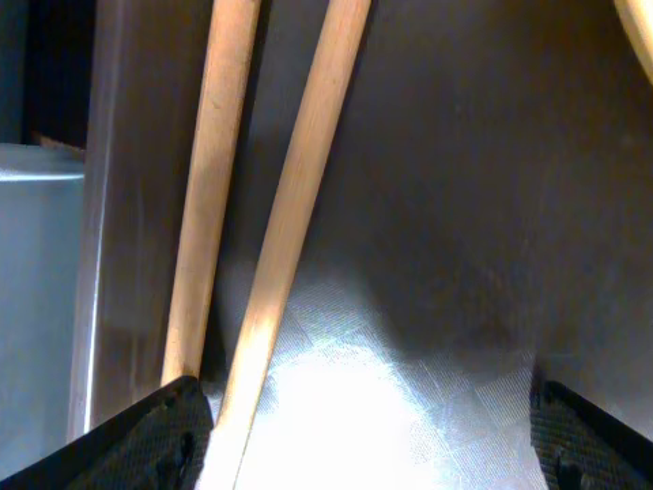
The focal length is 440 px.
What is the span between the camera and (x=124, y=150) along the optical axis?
3.28 inches

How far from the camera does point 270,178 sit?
0.297 feet

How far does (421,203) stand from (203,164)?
4.3 centimetres

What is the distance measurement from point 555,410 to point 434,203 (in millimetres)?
46

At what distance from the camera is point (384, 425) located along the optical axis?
0.102 meters

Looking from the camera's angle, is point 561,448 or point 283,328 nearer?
point 561,448

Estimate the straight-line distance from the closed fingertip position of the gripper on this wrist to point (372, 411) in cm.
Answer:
0.8

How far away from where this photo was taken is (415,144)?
8.4cm

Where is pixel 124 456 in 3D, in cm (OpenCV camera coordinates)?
(-3.1, 3.2, 7.0)

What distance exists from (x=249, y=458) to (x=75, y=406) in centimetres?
4.1

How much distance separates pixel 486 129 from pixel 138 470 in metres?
0.085

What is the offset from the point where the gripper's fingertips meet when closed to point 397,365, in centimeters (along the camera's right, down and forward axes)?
(0.8, -0.7, 0.2)

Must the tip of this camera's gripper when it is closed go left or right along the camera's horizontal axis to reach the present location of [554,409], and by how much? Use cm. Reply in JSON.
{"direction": "right", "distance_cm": 3.6}

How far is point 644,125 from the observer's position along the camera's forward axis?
0.076 metres

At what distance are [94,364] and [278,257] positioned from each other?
0.139 ft

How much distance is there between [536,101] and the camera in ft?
0.257

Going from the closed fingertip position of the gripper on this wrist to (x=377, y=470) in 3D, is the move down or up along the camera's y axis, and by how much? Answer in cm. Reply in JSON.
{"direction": "down", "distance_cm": 2.1}

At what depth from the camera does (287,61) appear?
0.084 metres

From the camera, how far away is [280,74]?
0.085m

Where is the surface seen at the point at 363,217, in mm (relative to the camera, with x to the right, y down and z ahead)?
(8, -6, 90)

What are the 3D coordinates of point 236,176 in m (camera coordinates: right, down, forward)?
(-0.018, -0.014, 0.091)

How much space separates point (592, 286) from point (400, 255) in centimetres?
4.0

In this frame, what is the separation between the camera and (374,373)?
0.099 meters
